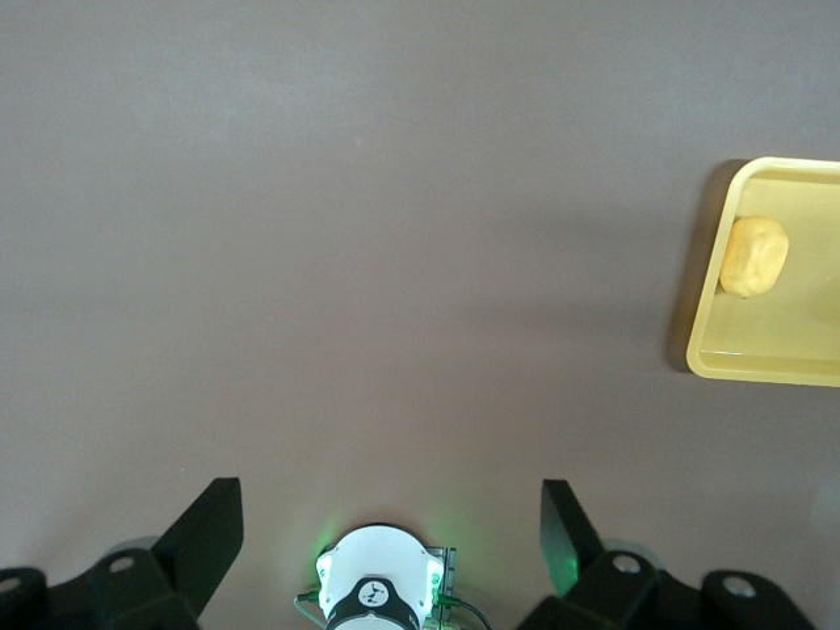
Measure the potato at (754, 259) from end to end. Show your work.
Real span: about 8.9 cm
Edge pixels: (745, 296), (765, 216)
Span in the image = sqrt((765 - 745)^2 + (296 - 216)^2) = 82 px
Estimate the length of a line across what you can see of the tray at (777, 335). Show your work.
Real span: about 26.4 cm
Edge pixels: (763, 158), (763, 381)
Span in the image = 381 - 158 = 223 px
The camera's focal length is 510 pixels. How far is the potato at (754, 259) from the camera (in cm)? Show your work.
Distance = focal length * real span / span in the image = 510 * 8.9 / 82 = 55.4 cm
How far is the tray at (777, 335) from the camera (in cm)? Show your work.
Distance = focal length * real span / span in the image = 510 * 26.4 / 223 = 60.4 cm
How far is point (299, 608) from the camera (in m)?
0.769
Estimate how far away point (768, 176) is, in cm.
54.8
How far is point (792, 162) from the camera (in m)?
0.532
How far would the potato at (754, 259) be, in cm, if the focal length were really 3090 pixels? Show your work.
Distance = focal length * real span / span in the image = 3090 * 8.9 / 82 = 335.4 cm
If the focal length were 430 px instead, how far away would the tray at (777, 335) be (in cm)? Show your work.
Distance = focal length * real span / span in the image = 430 * 26.4 / 223 = 50.9 cm
